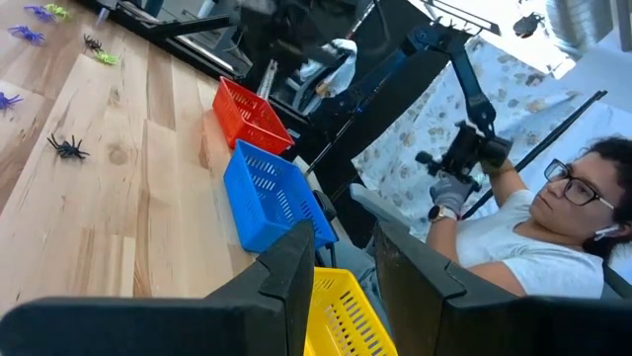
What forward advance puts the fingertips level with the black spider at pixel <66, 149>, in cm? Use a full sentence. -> To be level with the black spider at pixel <66, 149>, the gripper must still advance 19.4 centimeters.
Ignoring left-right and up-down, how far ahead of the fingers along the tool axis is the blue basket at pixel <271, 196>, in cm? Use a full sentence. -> To be level with the blue basket, the gripper must still advance 35.1 centimeters.
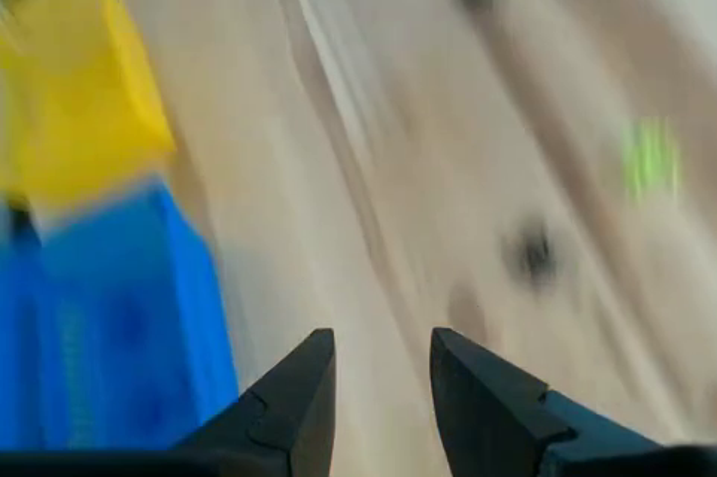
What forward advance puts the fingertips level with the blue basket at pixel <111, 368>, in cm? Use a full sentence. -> To be level with the blue basket at pixel <111, 368>, the gripper must still advance 14.5 centimeters.
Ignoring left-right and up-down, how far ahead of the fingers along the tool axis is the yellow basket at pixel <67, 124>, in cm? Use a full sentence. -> To be level with the yellow basket at pixel <67, 124>, the gripper must still advance 27.1 centimeters.
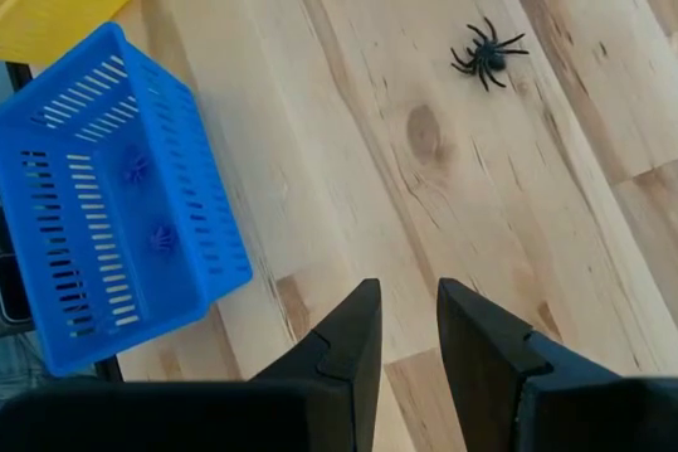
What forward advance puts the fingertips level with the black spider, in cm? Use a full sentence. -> To be level with the black spider, the gripper must still advance 11.5 centimeters.
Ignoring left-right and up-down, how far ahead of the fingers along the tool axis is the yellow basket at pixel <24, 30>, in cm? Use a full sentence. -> To be level with the yellow basket at pixel <24, 30>, the gripper must still advance 17.3 centimeters.
